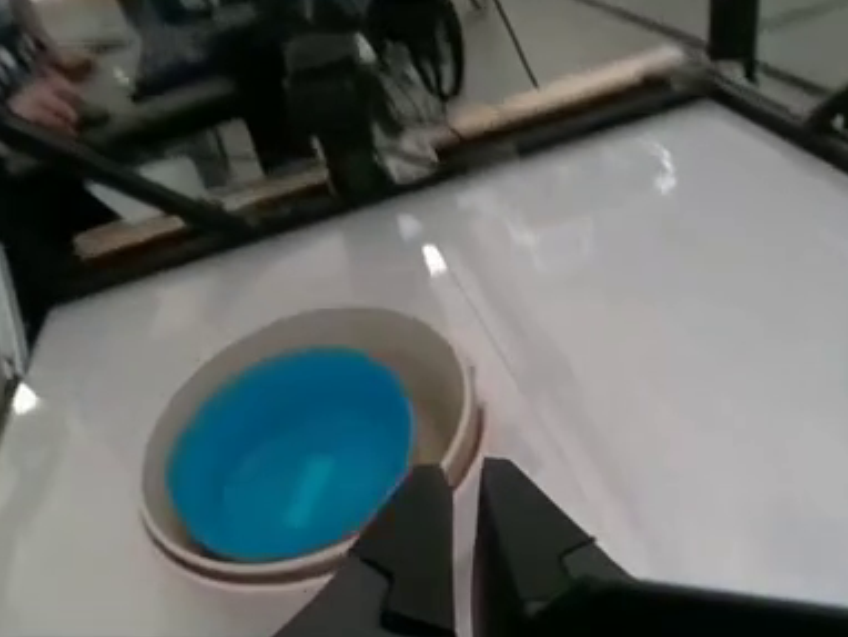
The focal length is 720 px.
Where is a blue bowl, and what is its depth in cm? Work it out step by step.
Location: (289, 458)
Opposite edges: (175, 499), (410, 411)
Apparent span = sqrt((410 - 175)^2 + (499 - 411)^2) = 251 px
Actual span ≈ 12.6 cm
Depth = focal length * actual span / apparent span = 720 * 12.6 / 251 = 36.1 cm
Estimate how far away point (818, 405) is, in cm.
41.3
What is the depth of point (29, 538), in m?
0.521
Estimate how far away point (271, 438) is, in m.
0.407
